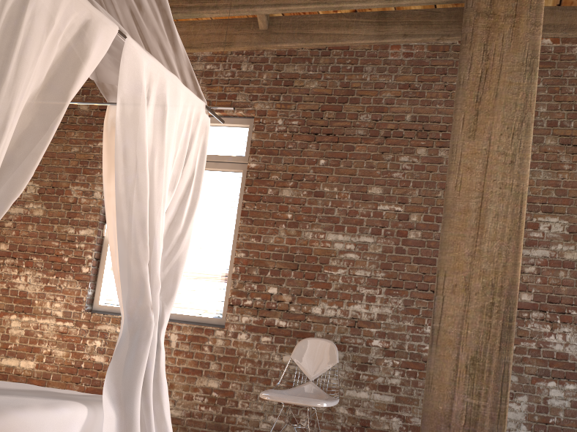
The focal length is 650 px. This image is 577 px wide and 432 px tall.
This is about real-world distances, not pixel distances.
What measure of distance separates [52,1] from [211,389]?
3.49 metres

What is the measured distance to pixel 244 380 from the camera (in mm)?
5097

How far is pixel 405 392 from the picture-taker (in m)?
4.71

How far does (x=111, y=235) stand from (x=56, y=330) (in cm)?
256

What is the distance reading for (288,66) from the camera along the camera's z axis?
554 cm

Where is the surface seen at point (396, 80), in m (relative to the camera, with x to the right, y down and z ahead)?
(0.87, -1.09, 5.23)

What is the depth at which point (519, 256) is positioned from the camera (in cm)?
217

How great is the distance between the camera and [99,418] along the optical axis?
3079 millimetres

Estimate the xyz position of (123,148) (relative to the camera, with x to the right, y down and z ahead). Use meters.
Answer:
(-0.73, -0.30, 2.98)

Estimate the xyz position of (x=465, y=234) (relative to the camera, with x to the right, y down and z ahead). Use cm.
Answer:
(62, 6, 224)

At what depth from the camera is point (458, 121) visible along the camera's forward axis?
2.33m

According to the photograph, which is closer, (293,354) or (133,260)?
(133,260)

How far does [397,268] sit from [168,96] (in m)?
2.43

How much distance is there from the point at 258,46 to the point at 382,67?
1087 mm

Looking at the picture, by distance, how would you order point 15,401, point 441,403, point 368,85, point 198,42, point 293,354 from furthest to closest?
point 198,42 > point 368,85 > point 293,354 > point 15,401 > point 441,403

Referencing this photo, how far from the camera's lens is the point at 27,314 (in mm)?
5809

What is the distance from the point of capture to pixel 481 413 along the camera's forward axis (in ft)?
6.88

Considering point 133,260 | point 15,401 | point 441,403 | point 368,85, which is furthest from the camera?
point 368,85

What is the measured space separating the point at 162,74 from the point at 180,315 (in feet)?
9.09

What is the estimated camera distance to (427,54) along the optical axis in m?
5.20

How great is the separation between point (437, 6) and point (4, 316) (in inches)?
178

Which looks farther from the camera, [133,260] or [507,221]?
[133,260]

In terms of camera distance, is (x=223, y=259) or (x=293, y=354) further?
(x=223, y=259)
